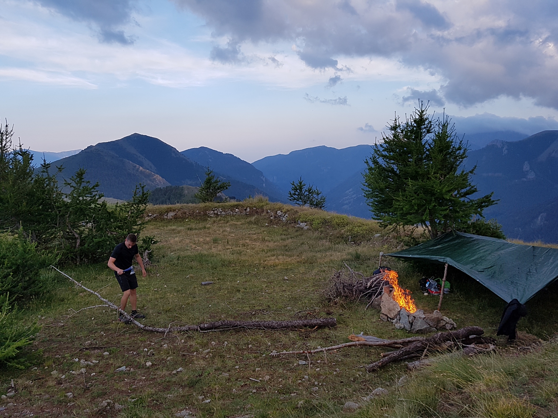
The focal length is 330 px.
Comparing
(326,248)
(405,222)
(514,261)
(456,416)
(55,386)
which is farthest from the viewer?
(326,248)

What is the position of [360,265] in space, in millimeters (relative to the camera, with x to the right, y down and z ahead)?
(3298, 2278, 13164)

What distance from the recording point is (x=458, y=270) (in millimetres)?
10547

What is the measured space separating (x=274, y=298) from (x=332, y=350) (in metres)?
3.52

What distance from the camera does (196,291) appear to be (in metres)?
10.4

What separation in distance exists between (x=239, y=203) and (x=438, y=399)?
26721mm

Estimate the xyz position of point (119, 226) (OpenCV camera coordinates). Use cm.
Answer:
(-664, 72, 1360)

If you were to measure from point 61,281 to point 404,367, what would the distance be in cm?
1110

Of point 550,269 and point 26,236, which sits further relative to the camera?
point 26,236

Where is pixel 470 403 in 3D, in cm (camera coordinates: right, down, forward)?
(192, 195, 328)

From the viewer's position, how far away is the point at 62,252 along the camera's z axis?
498 inches

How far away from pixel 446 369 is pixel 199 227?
73.8ft

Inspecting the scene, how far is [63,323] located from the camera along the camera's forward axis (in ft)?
25.0

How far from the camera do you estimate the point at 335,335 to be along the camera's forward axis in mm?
7074

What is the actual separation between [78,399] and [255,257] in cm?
1090

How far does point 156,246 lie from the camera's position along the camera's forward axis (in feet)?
58.5

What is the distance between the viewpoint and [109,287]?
10594 millimetres

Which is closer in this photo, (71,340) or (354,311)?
(71,340)

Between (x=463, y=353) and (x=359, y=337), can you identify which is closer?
(x=463, y=353)

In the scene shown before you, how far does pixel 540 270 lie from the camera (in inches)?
295

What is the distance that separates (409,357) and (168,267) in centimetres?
1026

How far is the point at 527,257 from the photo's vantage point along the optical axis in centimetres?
802

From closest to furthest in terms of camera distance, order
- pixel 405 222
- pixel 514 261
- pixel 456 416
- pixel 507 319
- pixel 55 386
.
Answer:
pixel 456 416
pixel 55 386
pixel 507 319
pixel 514 261
pixel 405 222
